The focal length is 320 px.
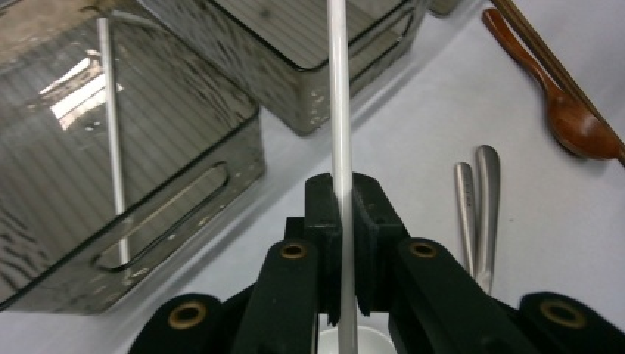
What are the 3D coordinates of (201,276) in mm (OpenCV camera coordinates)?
(-74, 66, 212)

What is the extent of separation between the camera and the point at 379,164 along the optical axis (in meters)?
0.25

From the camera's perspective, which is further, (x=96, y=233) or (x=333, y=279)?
(x=96, y=233)

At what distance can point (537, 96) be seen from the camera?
0.29 metres

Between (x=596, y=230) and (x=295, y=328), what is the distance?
0.28 meters

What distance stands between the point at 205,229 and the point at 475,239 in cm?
19.2

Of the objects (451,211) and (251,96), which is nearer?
(251,96)

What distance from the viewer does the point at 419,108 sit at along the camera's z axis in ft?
0.91

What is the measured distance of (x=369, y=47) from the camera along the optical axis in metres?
0.23

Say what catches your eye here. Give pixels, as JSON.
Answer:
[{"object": "white chopstick", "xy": [339, 111]}]

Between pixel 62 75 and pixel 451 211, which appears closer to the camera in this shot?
pixel 451 211

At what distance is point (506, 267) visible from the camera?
224 millimetres

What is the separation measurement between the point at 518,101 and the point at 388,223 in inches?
10.92

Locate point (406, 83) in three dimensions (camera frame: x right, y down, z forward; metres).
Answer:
(0.084, -0.085, 0.287)

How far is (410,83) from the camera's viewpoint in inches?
11.32

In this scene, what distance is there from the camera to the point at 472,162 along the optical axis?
25.6 cm

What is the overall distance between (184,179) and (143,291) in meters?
0.10

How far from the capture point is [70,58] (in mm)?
281
